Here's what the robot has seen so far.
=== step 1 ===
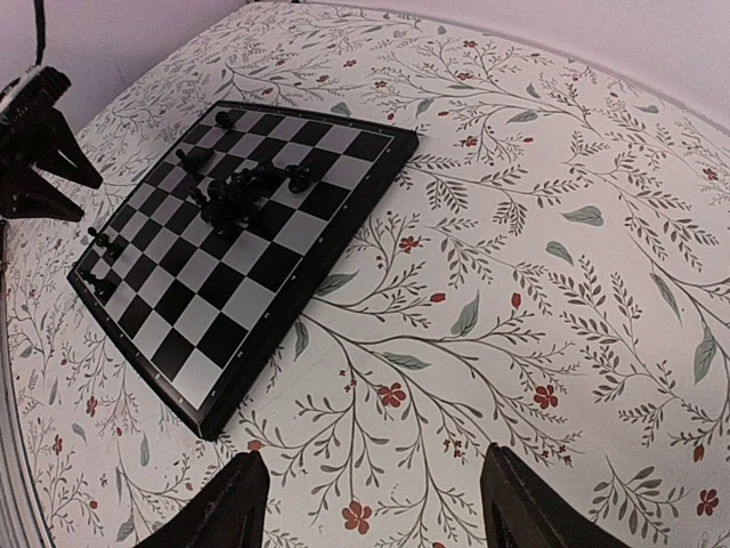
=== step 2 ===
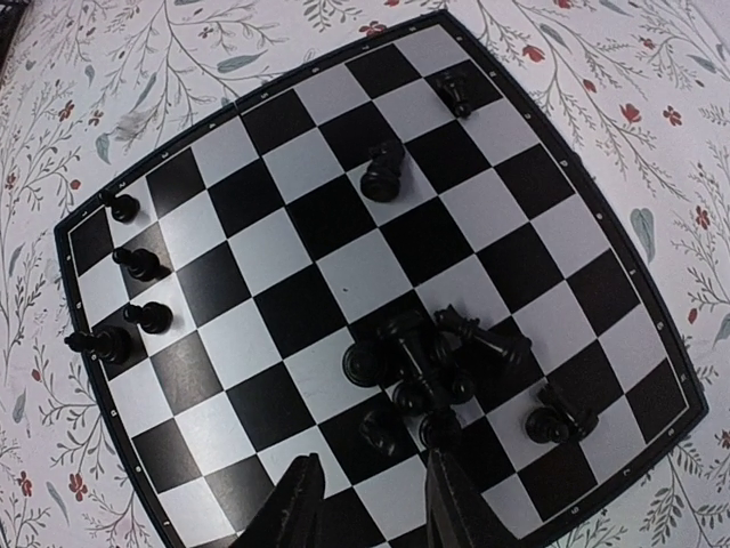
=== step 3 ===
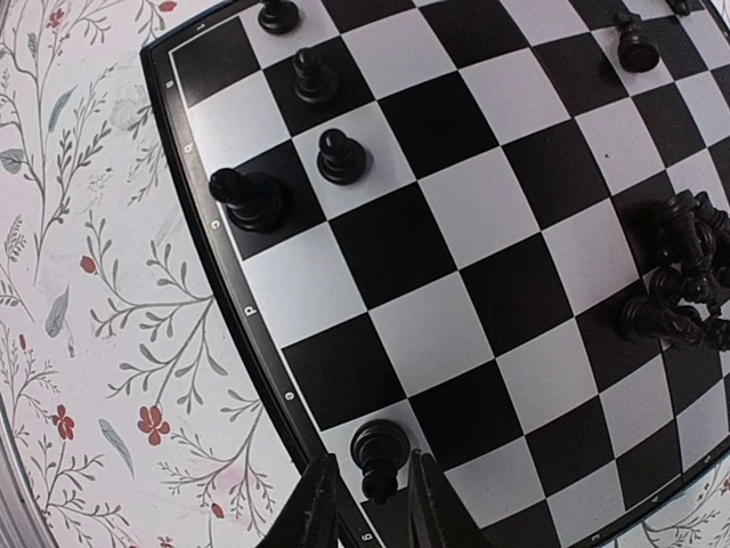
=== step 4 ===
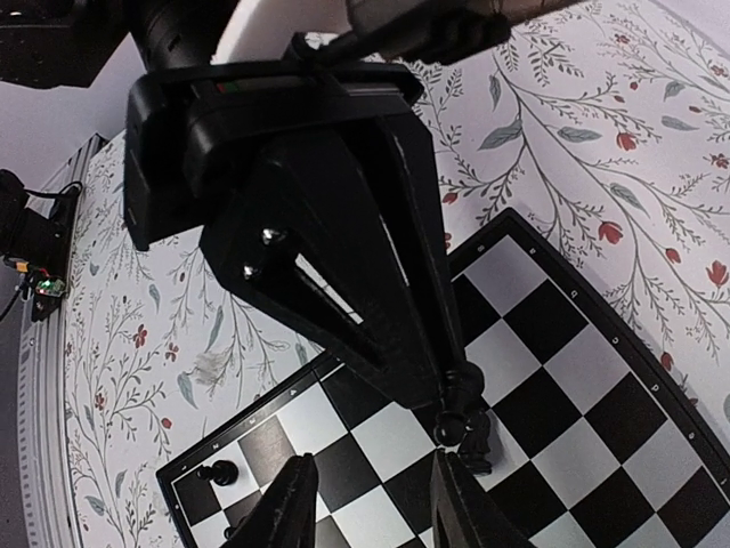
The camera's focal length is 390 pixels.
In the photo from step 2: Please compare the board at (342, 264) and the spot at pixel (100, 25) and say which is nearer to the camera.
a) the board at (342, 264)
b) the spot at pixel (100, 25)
a
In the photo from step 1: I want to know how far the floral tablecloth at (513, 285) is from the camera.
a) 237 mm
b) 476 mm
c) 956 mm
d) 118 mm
a
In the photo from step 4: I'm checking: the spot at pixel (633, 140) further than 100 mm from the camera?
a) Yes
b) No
a
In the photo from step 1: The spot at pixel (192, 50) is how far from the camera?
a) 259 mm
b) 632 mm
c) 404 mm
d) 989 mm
b
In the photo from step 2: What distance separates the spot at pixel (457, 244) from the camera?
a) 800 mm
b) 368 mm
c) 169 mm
c
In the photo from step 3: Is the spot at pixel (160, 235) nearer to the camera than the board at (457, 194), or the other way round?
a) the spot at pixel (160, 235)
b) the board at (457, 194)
b
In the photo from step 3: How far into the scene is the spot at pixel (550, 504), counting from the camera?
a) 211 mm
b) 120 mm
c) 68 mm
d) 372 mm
b
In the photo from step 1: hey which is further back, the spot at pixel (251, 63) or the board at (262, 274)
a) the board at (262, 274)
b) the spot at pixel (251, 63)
b
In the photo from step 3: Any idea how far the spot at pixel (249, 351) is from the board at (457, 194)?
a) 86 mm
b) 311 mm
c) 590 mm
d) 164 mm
a
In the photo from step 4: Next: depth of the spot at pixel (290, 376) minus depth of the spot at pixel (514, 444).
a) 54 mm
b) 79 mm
a
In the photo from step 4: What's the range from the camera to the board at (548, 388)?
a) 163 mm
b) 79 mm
a
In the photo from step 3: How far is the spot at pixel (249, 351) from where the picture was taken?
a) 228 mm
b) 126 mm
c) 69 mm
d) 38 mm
b
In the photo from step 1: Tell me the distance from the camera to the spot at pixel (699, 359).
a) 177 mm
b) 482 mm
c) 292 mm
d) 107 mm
a
